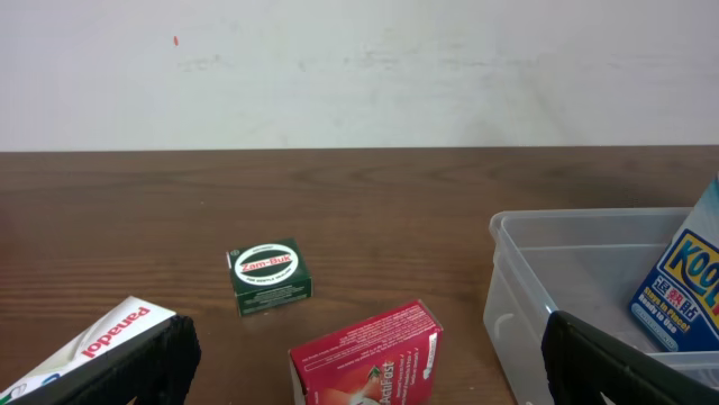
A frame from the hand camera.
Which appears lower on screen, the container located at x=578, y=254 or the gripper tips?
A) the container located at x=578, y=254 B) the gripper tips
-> B
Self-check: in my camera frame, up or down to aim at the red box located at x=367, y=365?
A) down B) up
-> A
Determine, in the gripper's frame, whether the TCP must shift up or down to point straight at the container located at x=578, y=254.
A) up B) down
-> B
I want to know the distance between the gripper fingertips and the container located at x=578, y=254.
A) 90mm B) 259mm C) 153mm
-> B
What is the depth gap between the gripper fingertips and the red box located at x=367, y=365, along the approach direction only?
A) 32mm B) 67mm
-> B
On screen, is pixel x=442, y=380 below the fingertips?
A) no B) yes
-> B
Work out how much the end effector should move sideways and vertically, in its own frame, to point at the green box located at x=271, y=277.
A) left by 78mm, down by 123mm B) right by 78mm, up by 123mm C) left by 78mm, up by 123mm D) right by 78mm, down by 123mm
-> A
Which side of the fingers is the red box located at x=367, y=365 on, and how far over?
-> right by 3mm
